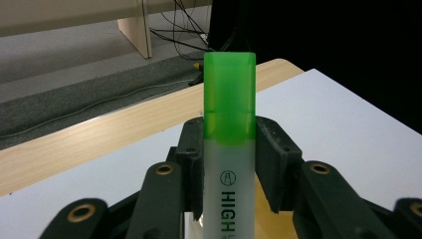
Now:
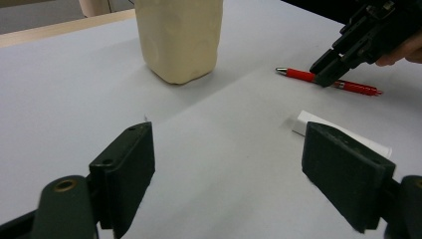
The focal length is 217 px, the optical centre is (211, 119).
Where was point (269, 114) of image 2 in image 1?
out of view
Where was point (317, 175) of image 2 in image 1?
on the gripper
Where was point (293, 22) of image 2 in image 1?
[367, 136]
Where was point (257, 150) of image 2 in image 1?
out of view
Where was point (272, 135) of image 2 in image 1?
out of view
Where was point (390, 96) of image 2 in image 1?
out of view
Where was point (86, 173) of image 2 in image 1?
out of view
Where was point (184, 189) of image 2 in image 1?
out of view
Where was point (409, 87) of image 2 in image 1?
out of view
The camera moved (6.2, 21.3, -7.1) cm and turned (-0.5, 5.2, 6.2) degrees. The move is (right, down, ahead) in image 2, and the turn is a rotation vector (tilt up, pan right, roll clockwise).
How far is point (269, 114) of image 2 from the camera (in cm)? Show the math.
Match in image 1: out of view, so can't triangulate
Depth ~ 26.2 cm
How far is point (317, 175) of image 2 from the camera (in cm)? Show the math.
Match in image 1: it moves with the camera, so can't triangulate
Depth ~ 9.1 cm
